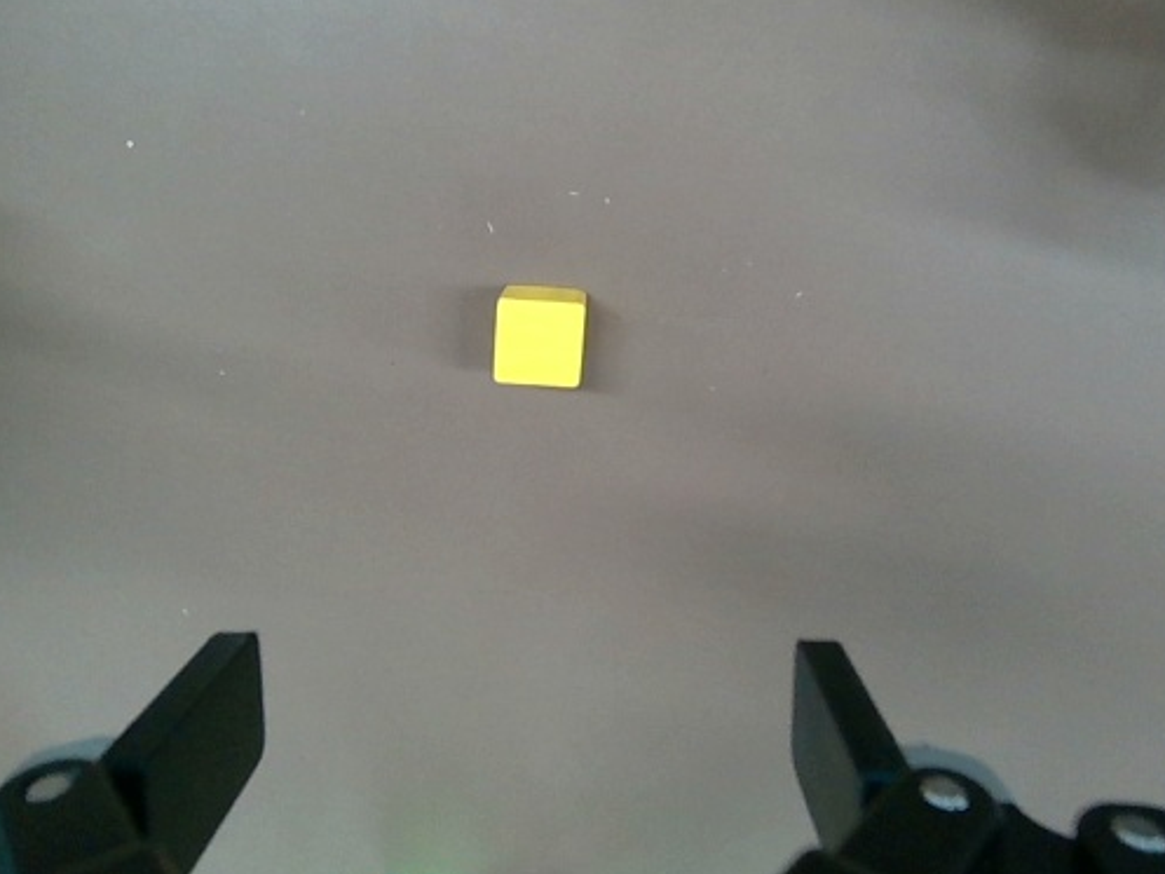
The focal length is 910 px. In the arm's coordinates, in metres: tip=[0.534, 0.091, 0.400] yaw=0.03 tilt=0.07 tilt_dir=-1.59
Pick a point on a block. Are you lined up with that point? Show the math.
Block: at (540, 317)
Spot straight below the gripper: (573, 319)
Gap right in the image: about -0.018 m
Gap up in the image: about 0.002 m
Image right, in the arm's axes = (cos(yaw), sin(yaw)) = (cos(0.03), sin(0.03)) = (1.000, 0.030)
Image up, in the arm's axes = (-sin(yaw), cos(yaw)) = (-0.030, 1.000)
Move = gap right * image right + gap up * image up = -0.018 * (1.000, 0.030) + 0.002 * (-0.030, 1.000) = (-0.018, 0.001) m
Goal = tip + move = (0.534, 0.091) + (-0.018, 0.001) = (0.516, 0.092) m
Distance to move = sqrt((-0.018)^2 + 0.001^2) = 0.018 m
Lined up (within 0.02 m)? 0.018 < 0.02, so yes
